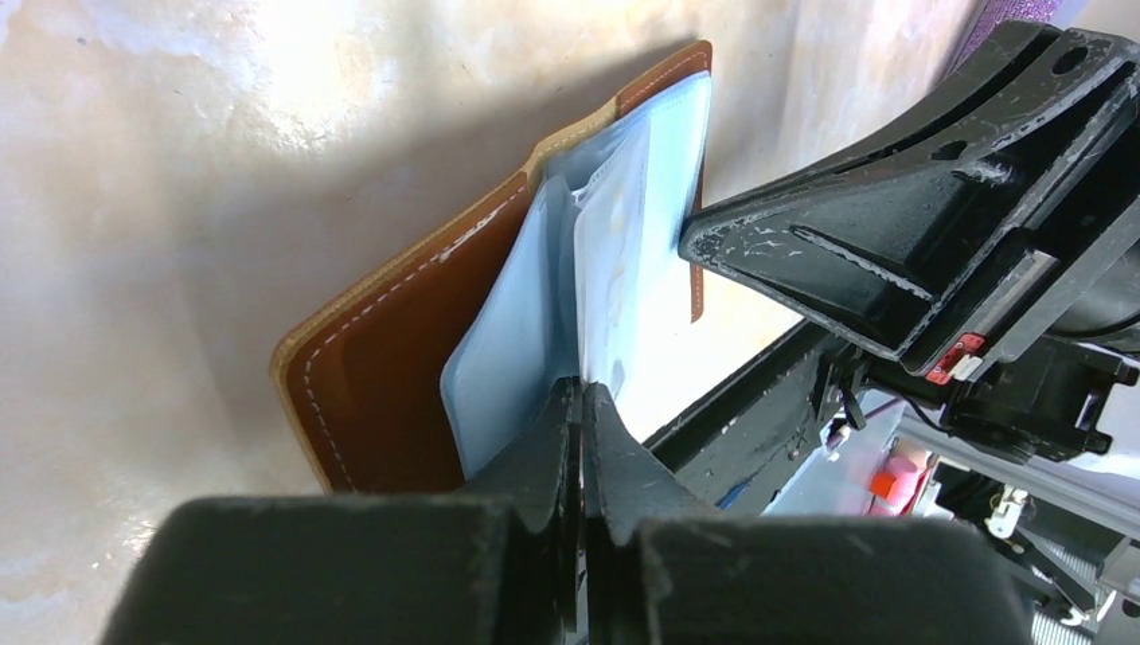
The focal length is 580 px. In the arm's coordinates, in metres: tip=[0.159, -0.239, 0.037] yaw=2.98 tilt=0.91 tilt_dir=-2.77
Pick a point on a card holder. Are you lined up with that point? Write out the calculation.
Card holder: pixel (362, 356)
Going straight down, the gripper lands at: (511, 363)
Gap right in the picture ~ -0.044 m
Gap up in the picture ~ 0.023 m
Picture right, in the arm's axes = (cos(yaw), sin(yaw)) = (cos(2.98), sin(2.98)) = (-0.987, 0.161)
Picture up, in the arm's axes = (-sin(yaw), cos(yaw)) = (-0.161, -0.987)
Move = gap right * picture right + gap up * picture up = -0.044 * (-0.987, 0.161) + 0.023 * (-0.161, -0.987) = (0.040, -0.030) m
Goal = tip + move = (0.159, -0.239) + (0.040, -0.030) = (0.199, -0.269) m
Distance to move = sqrt(0.040**2 + (-0.030)**2) = 0.050 m
Lined up (within 0.02 m)? 0.050 >= 0.02, so no
